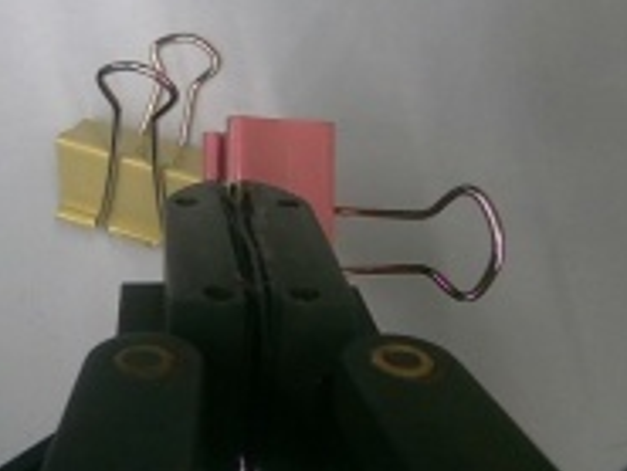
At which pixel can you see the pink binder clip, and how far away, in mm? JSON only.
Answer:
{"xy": [286, 160], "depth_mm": 146}

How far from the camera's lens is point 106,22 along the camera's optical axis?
189mm

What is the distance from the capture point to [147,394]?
2.68 inches

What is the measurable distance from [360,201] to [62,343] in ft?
0.287

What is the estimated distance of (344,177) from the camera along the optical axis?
192 mm

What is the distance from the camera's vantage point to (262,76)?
0.190 m

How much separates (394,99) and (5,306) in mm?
117

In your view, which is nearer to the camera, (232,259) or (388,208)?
(232,259)

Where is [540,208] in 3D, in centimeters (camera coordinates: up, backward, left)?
(0.7, -19.3, -5.4)

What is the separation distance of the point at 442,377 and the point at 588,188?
0.427 ft

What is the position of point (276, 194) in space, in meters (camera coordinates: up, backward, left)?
(0.007, -0.129, 0.007)

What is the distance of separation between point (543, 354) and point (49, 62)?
0.147 m

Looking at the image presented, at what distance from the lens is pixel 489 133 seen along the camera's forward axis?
19.2 centimetres

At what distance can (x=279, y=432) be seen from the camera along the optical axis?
0.085 m

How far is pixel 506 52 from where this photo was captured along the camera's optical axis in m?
0.191

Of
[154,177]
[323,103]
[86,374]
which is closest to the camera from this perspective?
[86,374]

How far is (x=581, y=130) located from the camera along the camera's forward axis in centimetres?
19.2

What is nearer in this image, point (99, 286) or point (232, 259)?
point (232, 259)
